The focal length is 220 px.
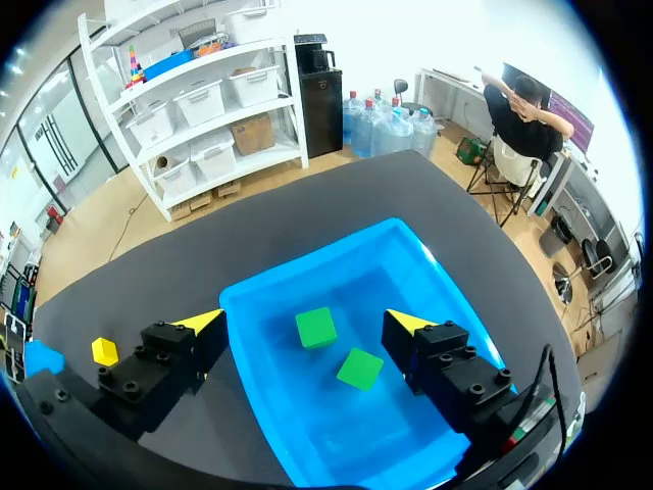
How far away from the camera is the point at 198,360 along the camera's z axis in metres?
0.07

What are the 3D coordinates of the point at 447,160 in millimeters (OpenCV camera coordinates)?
(1162, -668, 1519)

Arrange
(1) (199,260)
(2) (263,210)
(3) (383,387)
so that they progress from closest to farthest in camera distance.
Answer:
1. (3) (383,387)
2. (1) (199,260)
3. (2) (263,210)

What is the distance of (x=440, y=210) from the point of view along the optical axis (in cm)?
28.0

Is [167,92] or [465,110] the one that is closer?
[167,92]

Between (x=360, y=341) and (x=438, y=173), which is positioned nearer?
(x=360, y=341)

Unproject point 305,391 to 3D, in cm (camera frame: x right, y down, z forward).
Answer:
(-0.7, 14.0, 16.0)

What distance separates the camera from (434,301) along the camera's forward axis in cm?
15.9

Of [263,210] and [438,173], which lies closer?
[263,210]

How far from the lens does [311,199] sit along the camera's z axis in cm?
31.2

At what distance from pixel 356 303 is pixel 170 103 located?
1.70m

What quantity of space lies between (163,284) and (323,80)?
1.49 metres

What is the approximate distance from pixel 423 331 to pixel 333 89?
159.0 centimetres

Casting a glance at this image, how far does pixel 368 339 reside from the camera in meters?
0.18

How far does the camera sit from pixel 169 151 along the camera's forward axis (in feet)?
3.48

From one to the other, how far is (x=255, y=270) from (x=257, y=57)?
167.1cm

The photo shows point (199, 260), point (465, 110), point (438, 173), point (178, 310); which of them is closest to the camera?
point (178, 310)

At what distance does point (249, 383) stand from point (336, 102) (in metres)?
1.64

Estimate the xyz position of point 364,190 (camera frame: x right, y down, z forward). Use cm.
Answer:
(7.8, -7.2, 31.6)

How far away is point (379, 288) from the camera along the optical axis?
0.21 metres

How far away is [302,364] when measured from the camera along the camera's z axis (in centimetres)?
17.6

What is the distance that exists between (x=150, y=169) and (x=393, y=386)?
61.20 inches

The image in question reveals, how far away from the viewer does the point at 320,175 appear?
0.34 metres
